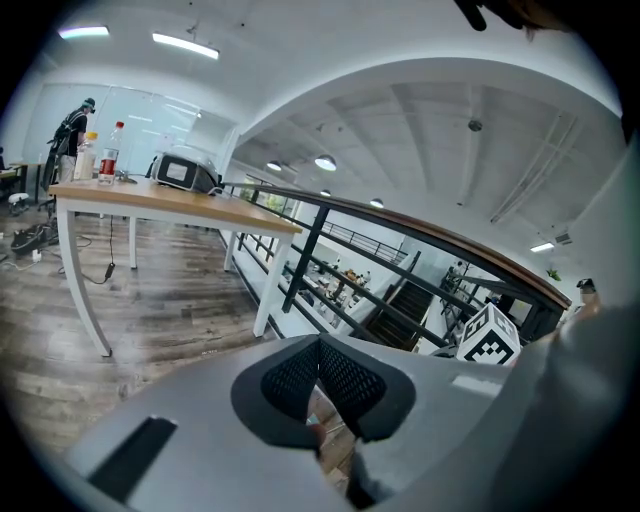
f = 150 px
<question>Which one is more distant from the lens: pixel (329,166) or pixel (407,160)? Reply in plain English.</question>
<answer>The more distant is pixel (407,160).</answer>
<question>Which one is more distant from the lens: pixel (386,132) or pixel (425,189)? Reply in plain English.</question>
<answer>The more distant is pixel (425,189).</answer>
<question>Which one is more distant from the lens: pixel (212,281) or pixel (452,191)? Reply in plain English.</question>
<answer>The more distant is pixel (452,191).</answer>
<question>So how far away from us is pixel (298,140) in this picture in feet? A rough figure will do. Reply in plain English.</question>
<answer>Roughly 15 ft from the viewpoint.</answer>
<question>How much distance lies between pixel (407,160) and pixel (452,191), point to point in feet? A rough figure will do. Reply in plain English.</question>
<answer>I'd say 7 ft.</answer>
